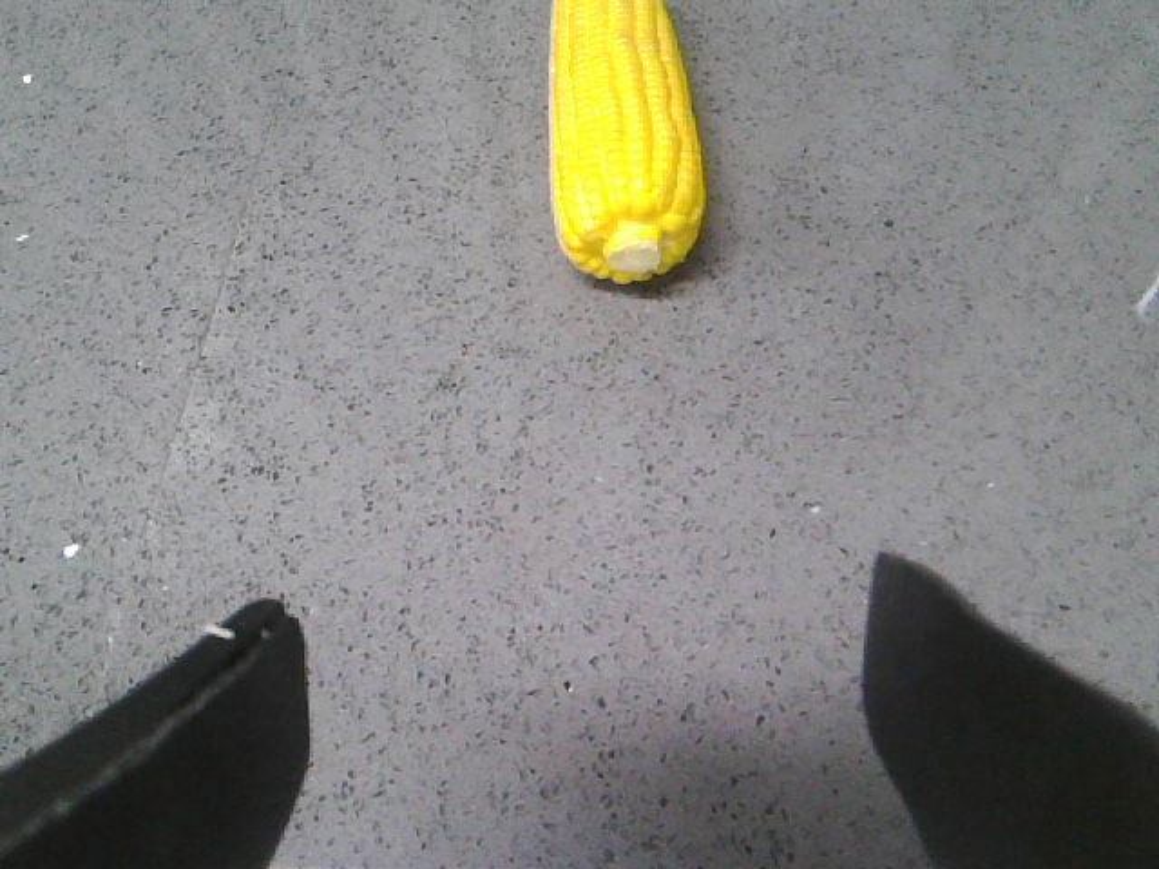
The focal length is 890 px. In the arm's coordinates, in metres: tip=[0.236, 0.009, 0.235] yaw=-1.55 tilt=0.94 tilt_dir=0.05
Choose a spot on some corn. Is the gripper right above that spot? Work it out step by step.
Corn: pixel (625, 133)
Spot straight below the gripper: (622, 823)
Offset right in the image ≈ 0.011 m
Offset up in the image ≈ 0.197 m
Image right, in the arm's axes = (cos(yaw), sin(yaw)) = (cos(-1.55), sin(-1.55)) = (0.021, -1.000)
Image up, in the arm's axes = (-sin(yaw), cos(yaw)) = (1.000, 0.021)
Move = offset right × image right + offset up × image up = 0.011 × (0.021, -1.000) + 0.197 × (1.000, 0.021) = (0.197, -0.007) m
Goal = tip + move = (0.236, 0.009) + (0.197, -0.007) = (0.433, 0.002) m
Distance to move = √(0.197² + (-0.007)²) = 0.197 m
Lined up (within 0.02 m)? 0.197 ≥ 0.02, so no
